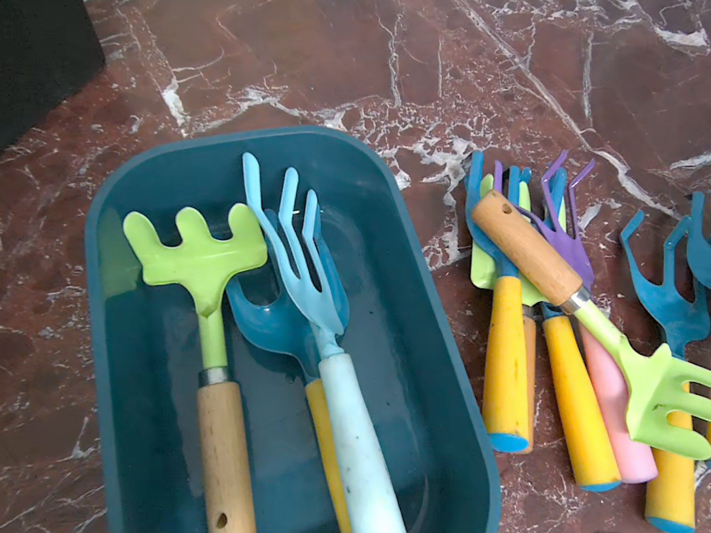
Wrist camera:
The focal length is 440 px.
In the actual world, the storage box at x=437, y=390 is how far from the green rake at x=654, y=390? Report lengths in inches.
5.6 in

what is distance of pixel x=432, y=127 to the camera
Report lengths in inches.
14.7 in

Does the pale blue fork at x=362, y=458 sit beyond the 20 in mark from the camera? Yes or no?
No

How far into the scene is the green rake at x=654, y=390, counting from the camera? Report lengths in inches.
10.2 in

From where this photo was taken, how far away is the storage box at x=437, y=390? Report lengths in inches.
9.3 in

